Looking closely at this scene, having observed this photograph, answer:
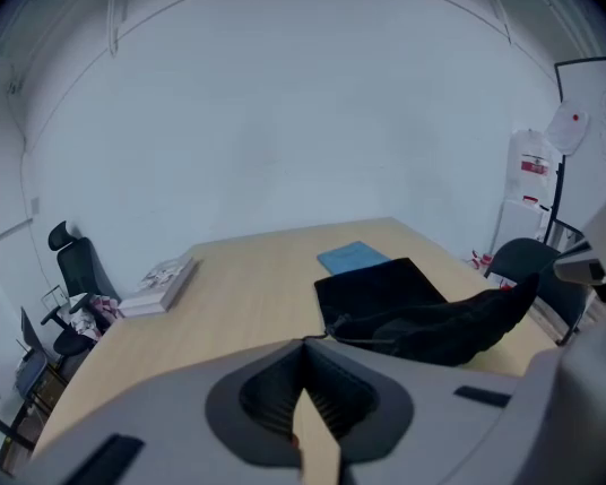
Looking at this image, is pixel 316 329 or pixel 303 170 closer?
pixel 316 329

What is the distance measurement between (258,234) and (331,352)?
70.7cm

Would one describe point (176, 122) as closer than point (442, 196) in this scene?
Yes

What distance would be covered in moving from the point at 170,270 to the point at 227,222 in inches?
14.06

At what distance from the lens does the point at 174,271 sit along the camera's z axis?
43.4 centimetres

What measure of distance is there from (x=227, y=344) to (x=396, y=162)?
2.876ft

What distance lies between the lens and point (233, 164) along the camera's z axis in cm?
65.9

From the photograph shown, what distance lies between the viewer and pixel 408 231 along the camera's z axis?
590 millimetres

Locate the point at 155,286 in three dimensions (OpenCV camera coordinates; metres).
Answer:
(-0.404, 0.114, 0.366)

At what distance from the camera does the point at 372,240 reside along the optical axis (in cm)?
55.3

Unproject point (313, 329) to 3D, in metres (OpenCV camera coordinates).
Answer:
(0.018, 0.143, 0.258)

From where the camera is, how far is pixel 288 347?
0.291 feet

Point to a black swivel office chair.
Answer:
[71, 267]

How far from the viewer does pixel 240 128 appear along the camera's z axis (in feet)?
1.99

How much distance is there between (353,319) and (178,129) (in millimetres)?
946

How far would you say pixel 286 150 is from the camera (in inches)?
25.70

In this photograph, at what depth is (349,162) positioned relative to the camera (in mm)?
678

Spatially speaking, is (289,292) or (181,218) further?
(181,218)
